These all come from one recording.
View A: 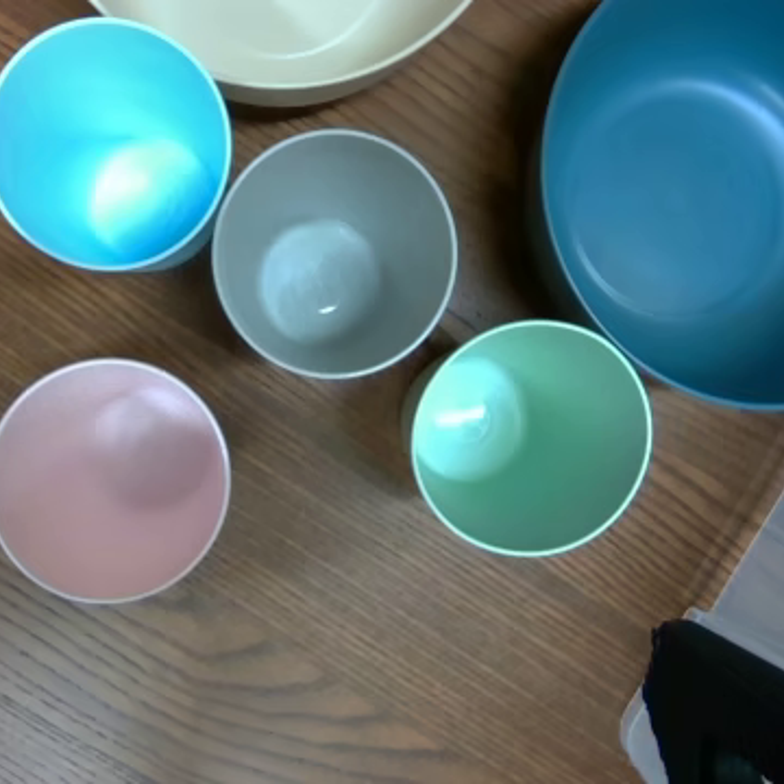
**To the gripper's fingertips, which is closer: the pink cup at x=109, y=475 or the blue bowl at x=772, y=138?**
The pink cup.

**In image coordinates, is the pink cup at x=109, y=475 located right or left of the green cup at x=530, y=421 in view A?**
Left.

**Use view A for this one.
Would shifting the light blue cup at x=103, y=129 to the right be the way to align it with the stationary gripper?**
Yes.

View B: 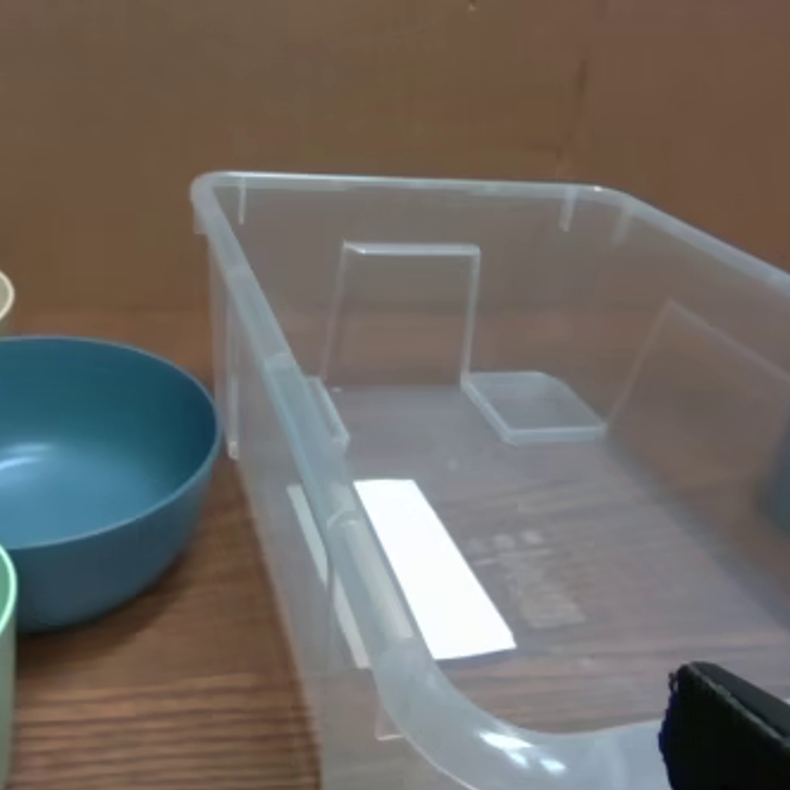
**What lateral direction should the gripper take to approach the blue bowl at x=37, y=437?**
Left.

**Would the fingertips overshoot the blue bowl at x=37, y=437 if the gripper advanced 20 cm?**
No.

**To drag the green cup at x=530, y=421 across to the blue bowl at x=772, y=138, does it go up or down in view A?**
Up.

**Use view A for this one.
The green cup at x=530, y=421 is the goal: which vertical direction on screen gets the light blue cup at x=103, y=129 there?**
Down.

